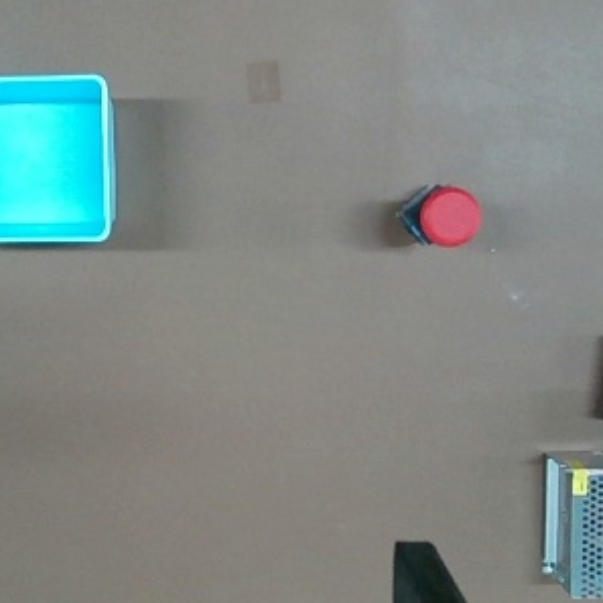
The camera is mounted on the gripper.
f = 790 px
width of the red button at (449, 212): 1.6 inches
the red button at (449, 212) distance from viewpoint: 19.9 inches
